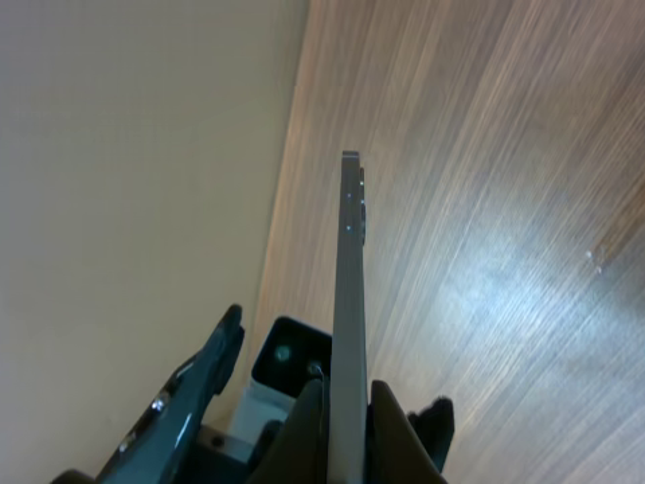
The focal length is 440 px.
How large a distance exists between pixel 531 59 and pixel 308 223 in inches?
13.64

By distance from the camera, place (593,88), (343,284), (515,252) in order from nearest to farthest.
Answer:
(343,284)
(593,88)
(515,252)

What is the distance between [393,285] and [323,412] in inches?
16.46

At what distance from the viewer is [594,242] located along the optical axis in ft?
1.011

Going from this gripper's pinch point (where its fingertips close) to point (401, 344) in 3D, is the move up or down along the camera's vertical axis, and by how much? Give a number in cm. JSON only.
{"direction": "down", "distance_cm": 8.5}

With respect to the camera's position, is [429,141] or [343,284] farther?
[429,141]

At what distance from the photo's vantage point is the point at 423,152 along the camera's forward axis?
16.23 inches

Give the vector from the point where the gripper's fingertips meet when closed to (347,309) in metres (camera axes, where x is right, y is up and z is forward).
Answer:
(0.000, 0.019, 0.004)

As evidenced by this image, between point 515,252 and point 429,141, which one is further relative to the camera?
point 429,141

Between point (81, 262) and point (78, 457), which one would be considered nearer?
point (81, 262)

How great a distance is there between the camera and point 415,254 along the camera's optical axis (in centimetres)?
45.3

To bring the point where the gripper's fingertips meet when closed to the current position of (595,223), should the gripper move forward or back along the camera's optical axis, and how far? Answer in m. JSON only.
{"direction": "forward", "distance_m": 0.209}

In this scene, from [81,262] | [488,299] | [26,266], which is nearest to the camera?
[488,299]

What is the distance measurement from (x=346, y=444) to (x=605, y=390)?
34.7cm

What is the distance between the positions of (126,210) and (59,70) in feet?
0.540

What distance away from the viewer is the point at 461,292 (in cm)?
41.6

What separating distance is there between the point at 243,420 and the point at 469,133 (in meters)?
0.288

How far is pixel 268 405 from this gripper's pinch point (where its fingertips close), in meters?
0.145

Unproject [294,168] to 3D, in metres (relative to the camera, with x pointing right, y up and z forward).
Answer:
(-0.035, 0.098, 0.584)

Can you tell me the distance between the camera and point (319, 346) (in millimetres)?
246

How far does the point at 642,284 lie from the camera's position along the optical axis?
290 millimetres

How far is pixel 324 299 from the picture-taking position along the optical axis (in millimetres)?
607

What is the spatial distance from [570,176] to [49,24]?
1.387 feet

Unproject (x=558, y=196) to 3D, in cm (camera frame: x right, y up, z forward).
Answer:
(18.1, 3.4, 32.1)

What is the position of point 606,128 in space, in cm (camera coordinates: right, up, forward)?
(19.4, 7.8, 28.4)

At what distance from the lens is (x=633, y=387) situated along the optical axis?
311 millimetres

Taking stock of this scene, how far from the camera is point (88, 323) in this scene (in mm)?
566
